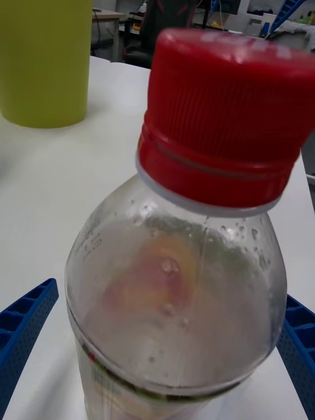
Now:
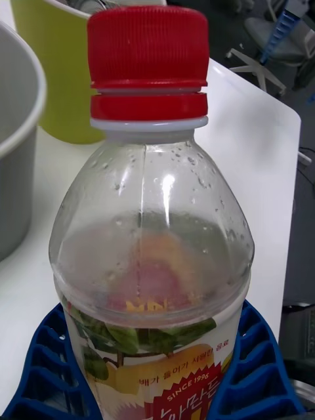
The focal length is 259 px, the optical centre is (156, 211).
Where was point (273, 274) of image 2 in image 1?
[296, 213]
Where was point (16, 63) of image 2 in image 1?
out of view
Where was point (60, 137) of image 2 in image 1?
[24, 119]
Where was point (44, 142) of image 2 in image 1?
[8, 126]
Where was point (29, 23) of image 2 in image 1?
out of view
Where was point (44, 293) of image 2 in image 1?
out of view
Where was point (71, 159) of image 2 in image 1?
[36, 135]
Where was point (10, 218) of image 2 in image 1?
out of view
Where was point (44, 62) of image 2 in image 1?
out of view
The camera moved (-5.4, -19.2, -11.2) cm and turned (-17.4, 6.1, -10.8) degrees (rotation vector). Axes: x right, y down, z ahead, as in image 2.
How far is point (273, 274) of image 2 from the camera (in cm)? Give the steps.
Same point in image 1: (296, 213)
Lens distortion: small
With the camera's turn undone = (296, 213) rotated by (17.4, -6.1, 10.8) degrees = (270, 158)
Parallax in y = 158 - 274 = -116 px
Pixels from centre = 158 - 211 = -53 px
Depth = (focal length * move down - pixels from centre * move ahead) / parallax = (259 * (-19.2) - (-53) * (-11.2)) / (-116) = (-4972.8 - 593.6) / (-116) = -5566.4 / (-116) = 48.0 cm
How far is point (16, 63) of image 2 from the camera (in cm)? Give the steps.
Same point in image 1: out of view, so can't triangulate
Estimated depth ≈ 24.2 cm
